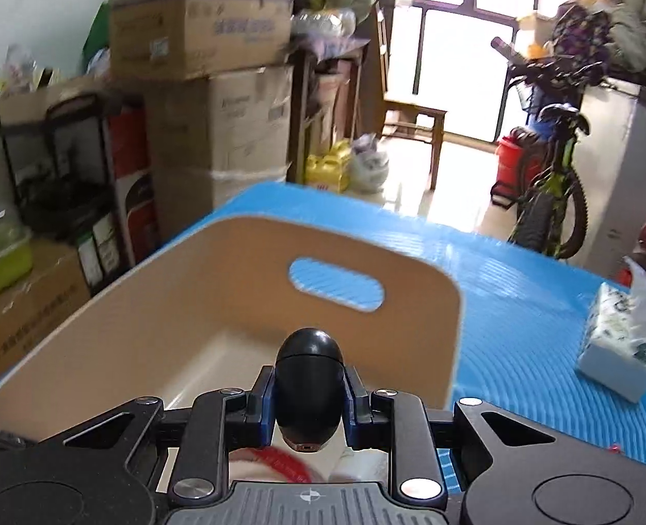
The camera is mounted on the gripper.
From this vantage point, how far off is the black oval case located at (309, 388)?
Roughly 111 mm
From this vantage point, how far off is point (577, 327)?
Roughly 401 mm
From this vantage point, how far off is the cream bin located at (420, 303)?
Roughly 278 mm
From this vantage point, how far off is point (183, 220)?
Roughly 1078 mm
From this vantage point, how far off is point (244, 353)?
Roughly 334 mm
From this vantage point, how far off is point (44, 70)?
Roughly 639 mm
